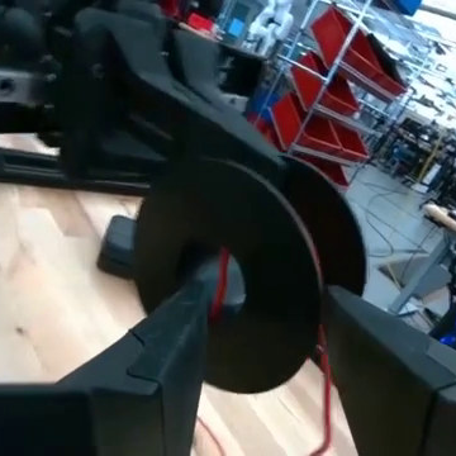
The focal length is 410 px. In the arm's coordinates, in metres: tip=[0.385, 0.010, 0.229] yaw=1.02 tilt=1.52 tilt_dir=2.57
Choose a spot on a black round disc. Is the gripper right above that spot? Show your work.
Black round disc: pixel (246, 274)
Where the gripper would land: (268, 299)
Offset right in the picture ≈ -0.009 m
Offset up in the picture ≈ 0.001 m
Picture right, in the arm's axes = (cos(yaw), sin(yaw)) = (cos(1.02), sin(1.02)) = (0.523, 0.852)
Picture up, in the arm's axes = (-sin(yaw), cos(yaw)) = (-0.852, 0.523)
Move = offset right * picture right + offset up * picture up = -0.009 * (0.523, 0.852) + 0.001 * (-0.852, 0.523) = (-0.006, -0.007) m
Goal = tip + move = (0.385, 0.010) + (-0.006, -0.007) = (0.379, 0.003) m
Distance to move = sqrt((-0.006)^2 + (-0.007)^2) = 0.009 m
Lined up (within 0.02 m)? 0.009 < 0.02, so yes
